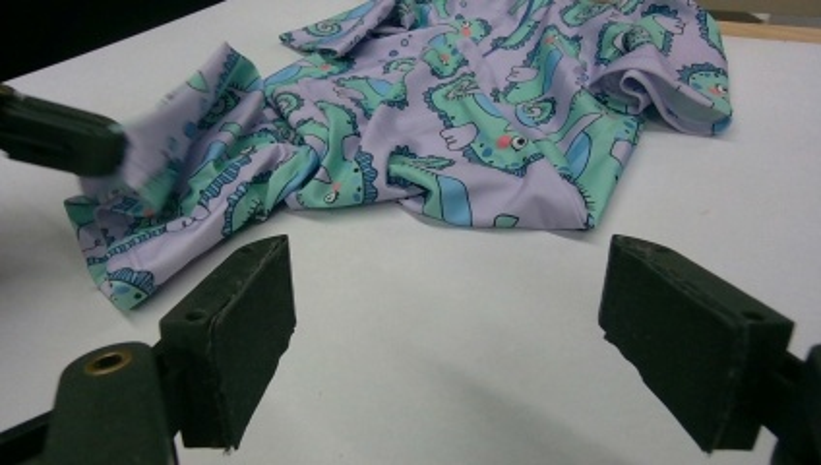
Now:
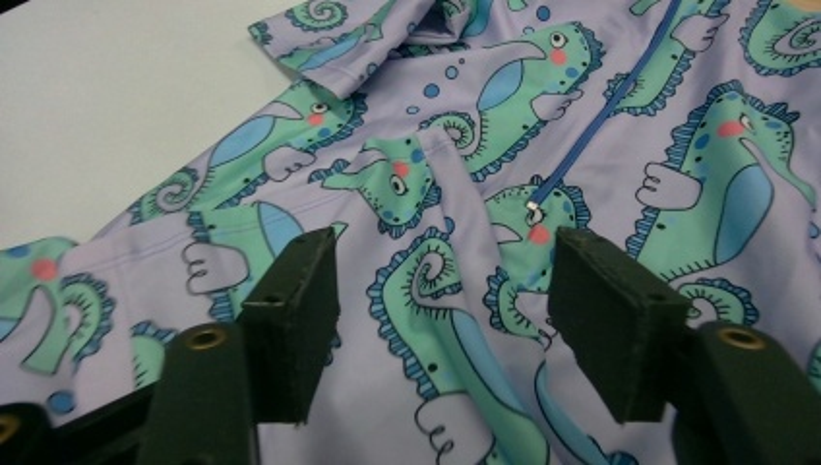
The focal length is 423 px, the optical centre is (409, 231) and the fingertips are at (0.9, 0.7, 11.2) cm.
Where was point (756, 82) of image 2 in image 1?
[566, 30]
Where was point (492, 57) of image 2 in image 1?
[428, 32]
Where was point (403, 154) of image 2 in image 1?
[377, 75]
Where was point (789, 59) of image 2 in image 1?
[582, 19]
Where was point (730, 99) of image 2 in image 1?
[551, 30]
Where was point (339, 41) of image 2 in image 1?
[337, 34]
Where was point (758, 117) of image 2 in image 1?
[564, 40]
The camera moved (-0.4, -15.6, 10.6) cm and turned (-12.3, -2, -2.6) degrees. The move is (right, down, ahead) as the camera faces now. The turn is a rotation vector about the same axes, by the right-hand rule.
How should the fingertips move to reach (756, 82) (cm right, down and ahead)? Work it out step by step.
In image 1: (566, 30)
Lens distortion: small
Without the rotation = (566, 30) rotated by (12.3, 2, 2.6) degrees = (619, -91)
Disparity in y = -91 - 82 = -173 px
Pixels from centre = -91 - 231 = -322 px
Depth = (focal length * move down - pixels from centre * move ahead) / disparity = (423 * (-15.6) - (-322) * 10.6) / (-173) = (-6598.8 - (-3413.2)) / (-173) = -3185.6 / (-173) = 18.4 cm
Right of the camera ≈ 15.3 cm
Down from the camera ≈ -6.6 cm
From the fingertips = (right, down, depth) - fingertips = (15.3, -6.6, 18.4) - (0.9, 0.7, 11.2) = (14.4, -7.3, 7.2) cm
Would closing now pinch that exact spot? no
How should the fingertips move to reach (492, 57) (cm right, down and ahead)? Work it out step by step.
In image 1: (428, 32)
Lens distortion: small
Without the rotation = (428, 32) rotated by (12.3, 2, 2.6) degrees = (459, -93)
Disparity in y = -93 - 57 = -150 px
Pixels from centre = -93 - 231 = -324 px
Depth = (focal length * move down - pixels from centre * move ahead) / disparity = (423 * (-15.6) - (-324) * 10.6) / (-150) = (-6598.8 - (-3434.4)) / (-150) = -3164.4 / (-150) = 21.1 cm
Right of the camera = (x - centre x) * depth / focal length = (492 - 409) * 21.1 / 423 = 4.1 cm
Down from the camera = (y - centre y) * depth / focal length = (57 - 231) * 21.1 / 423 = -8.7 cm
From the fingertips = (right, down, depth) - fingertips = (4.1, -8.7, 21.1) - (0.9, 0.7, 11.2) = (3.2, -9.4, 9.9) cm
Would closing now pinch that exact spot? no
